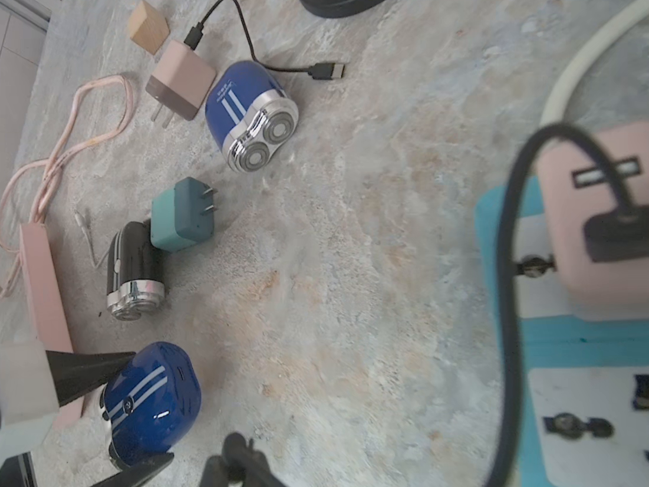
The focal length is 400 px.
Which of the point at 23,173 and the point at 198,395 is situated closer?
the point at 198,395

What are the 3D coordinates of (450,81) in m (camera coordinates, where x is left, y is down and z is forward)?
(-0.061, -0.078, 0.226)

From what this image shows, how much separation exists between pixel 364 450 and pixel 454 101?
0.170m

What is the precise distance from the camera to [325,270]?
23.8cm

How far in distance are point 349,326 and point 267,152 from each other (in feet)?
0.383

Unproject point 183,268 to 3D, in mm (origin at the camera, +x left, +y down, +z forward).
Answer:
(113, 19, 300)

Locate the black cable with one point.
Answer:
[506,359]

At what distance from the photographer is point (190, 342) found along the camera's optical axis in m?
0.280

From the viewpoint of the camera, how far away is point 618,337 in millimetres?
149

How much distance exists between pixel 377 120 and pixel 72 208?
0.373 meters

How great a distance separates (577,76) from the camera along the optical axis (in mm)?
198

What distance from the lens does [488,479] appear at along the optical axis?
0.176 metres

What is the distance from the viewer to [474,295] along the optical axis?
19.9 centimetres

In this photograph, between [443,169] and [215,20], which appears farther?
[215,20]

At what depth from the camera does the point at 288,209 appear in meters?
0.261

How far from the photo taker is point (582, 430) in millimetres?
148

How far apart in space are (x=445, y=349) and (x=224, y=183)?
18.5cm

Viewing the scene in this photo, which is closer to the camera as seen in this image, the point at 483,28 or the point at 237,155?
the point at 483,28
